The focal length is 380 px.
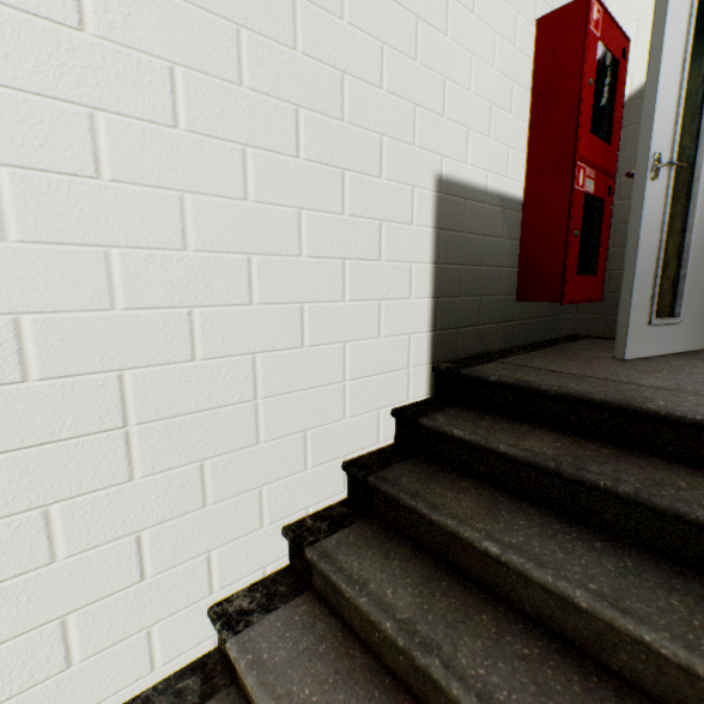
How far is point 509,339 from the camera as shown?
2.46 metres

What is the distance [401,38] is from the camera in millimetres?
1563

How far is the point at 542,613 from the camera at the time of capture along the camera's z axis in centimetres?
105

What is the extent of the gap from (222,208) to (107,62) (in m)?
0.42

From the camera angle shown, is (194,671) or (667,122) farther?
(667,122)

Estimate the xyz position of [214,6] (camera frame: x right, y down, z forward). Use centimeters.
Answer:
(-39, -100, 111)

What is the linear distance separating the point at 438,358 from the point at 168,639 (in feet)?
5.20

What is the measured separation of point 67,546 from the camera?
1.05 m

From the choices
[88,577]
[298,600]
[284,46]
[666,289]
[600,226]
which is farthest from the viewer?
[600,226]

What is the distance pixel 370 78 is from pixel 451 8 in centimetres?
66

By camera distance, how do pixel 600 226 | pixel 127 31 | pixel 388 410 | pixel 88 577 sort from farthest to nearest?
pixel 600 226
pixel 388 410
pixel 88 577
pixel 127 31

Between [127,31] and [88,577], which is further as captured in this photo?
[88,577]

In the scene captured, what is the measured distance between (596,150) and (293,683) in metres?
2.92

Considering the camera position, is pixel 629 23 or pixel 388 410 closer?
pixel 388 410

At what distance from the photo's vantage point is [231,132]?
118 cm

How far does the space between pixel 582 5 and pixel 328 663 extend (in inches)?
123

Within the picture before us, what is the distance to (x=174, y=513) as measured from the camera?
1.23 m

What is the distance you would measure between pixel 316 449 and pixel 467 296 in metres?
1.18

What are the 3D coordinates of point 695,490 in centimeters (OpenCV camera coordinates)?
(98, 40, 109)

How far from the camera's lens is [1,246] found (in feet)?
2.92

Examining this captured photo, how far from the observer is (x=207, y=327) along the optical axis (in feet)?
3.99

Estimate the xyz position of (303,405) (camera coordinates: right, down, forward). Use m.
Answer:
(-0.19, 0.21, 1.49)

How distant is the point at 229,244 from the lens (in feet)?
4.02
